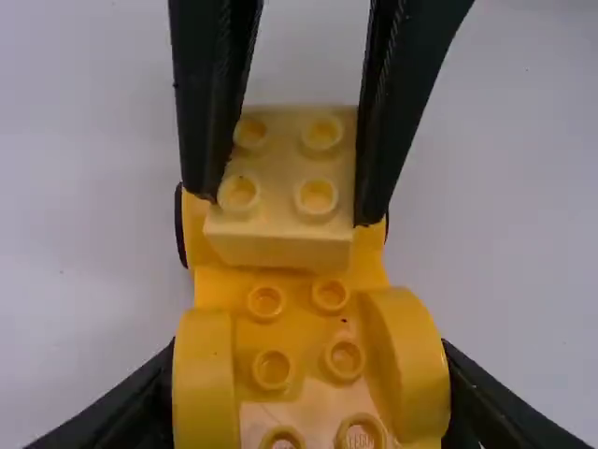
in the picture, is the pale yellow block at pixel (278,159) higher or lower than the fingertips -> Higher
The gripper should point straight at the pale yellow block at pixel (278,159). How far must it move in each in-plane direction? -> Left: 0.7 centimetres, then up: 5.0 centimetres
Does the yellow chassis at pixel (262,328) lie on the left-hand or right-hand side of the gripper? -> Left
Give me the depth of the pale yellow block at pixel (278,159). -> 8.4 centimetres
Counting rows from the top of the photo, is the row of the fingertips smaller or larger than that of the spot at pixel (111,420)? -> Smaller
